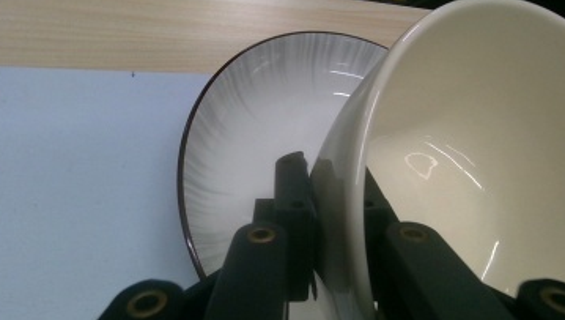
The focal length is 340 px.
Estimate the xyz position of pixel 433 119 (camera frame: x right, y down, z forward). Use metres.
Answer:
(0.057, -0.016, 0.128)

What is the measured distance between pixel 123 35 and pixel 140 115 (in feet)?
0.247

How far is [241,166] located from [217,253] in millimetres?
44

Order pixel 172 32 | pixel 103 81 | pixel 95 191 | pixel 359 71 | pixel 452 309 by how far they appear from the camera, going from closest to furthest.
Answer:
pixel 452 309 → pixel 95 191 → pixel 103 81 → pixel 359 71 → pixel 172 32

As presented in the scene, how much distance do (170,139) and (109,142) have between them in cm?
2.7

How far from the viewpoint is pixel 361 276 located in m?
0.067

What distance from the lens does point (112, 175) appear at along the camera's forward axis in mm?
152

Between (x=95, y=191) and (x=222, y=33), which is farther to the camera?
(x=222, y=33)

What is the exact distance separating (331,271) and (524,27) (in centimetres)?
8.3

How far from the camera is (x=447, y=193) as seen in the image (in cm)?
13.1

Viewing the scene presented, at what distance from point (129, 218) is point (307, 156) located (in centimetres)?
9.0

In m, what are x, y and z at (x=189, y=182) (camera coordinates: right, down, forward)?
(-0.036, 0.009, 0.135)

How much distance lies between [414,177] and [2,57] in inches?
8.46

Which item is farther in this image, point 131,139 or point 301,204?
point 131,139

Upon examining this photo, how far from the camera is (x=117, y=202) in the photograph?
148 mm

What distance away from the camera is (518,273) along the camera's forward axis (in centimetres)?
11.2

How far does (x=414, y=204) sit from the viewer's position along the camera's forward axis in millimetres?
130

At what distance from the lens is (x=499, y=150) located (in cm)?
12.2

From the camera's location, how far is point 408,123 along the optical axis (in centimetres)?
13.1

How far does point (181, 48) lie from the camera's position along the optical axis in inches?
8.66

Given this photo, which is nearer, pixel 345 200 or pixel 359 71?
pixel 345 200

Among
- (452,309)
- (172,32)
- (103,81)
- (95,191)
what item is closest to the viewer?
(452,309)

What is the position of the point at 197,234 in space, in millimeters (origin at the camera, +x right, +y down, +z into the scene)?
(-32, 27, 127)
